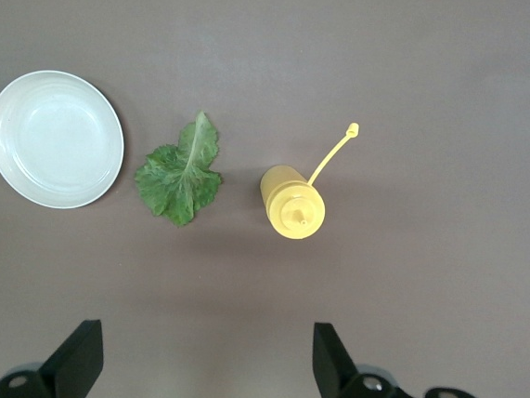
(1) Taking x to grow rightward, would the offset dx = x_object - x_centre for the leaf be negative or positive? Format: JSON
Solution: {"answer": "negative"}
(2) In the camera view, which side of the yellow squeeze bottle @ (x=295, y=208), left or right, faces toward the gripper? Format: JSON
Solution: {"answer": "left"}
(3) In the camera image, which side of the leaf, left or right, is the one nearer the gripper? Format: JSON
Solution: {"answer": "right"}
